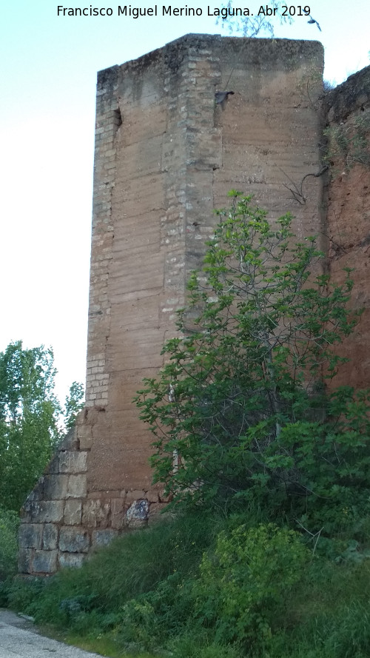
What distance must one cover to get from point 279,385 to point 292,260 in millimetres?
1647

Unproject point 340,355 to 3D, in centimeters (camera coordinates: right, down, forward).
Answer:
(171, 29, 833)

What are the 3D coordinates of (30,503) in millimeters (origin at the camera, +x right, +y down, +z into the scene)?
(-1879, 2127, 9242)

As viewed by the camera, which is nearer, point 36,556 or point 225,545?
point 225,545

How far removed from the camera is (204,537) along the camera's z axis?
22.3 ft

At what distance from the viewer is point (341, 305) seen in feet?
26.9

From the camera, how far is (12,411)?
958 inches

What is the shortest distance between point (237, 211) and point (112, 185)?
217cm

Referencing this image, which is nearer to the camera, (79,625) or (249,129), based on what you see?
(79,625)

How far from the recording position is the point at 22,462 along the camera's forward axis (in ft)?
73.2

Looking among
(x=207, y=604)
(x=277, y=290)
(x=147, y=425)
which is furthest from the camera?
(x=147, y=425)

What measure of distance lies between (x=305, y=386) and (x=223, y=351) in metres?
1.27

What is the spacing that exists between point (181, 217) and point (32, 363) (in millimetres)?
17291

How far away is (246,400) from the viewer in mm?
7090

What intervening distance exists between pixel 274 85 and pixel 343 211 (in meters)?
1.87

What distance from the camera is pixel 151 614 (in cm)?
603

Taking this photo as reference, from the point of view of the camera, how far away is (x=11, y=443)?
22.8 meters

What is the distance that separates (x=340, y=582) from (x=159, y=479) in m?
2.45

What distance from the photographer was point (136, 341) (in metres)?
8.97

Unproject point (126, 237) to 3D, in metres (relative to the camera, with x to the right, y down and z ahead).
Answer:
(-0.72, -1.13, 9.39)

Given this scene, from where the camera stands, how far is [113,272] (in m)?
9.37

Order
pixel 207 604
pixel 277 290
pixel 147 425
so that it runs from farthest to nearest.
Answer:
pixel 147 425, pixel 277 290, pixel 207 604
